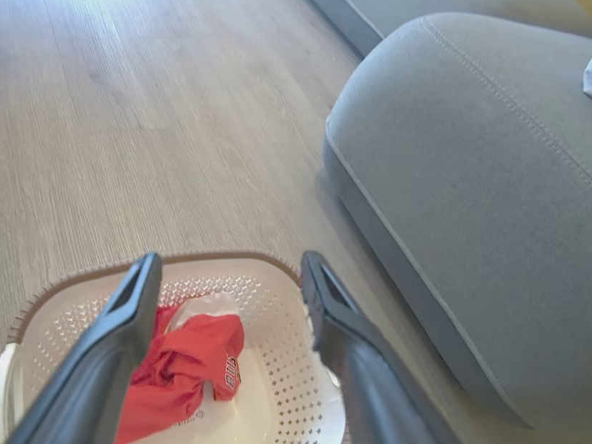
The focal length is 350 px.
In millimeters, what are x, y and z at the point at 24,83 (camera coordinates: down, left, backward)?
(-260, 505, -579)

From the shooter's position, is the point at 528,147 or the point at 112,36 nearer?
the point at 528,147

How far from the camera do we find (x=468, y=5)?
2.723 ft

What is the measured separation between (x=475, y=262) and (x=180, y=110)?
588 millimetres

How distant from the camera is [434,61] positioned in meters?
0.482

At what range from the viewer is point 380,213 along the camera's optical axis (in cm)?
57.8

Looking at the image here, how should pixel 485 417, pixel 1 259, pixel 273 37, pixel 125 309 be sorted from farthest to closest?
pixel 273 37 → pixel 485 417 → pixel 1 259 → pixel 125 309

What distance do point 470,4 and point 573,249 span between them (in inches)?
26.62

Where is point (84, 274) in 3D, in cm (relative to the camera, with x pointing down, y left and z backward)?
(4.9, 19.7, -30.4)

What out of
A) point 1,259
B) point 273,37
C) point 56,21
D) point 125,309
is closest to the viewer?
point 125,309

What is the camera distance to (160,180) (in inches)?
23.20

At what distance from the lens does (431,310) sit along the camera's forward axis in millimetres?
552

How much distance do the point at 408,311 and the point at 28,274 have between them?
0.604 meters

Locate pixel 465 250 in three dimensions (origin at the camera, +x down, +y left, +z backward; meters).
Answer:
(0.036, -0.213, -0.484)

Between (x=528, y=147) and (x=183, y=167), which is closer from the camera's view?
(x=528, y=147)

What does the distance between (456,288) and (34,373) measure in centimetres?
49.6

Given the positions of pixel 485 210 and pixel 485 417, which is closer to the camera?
pixel 485 210

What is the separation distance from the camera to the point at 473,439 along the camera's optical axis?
56.9 centimetres

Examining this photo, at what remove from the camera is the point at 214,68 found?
82.9 cm

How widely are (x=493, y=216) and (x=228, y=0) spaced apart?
39.59 inches

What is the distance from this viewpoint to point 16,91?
562 millimetres

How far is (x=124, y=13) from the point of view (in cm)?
81.3

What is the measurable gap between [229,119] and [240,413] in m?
0.565
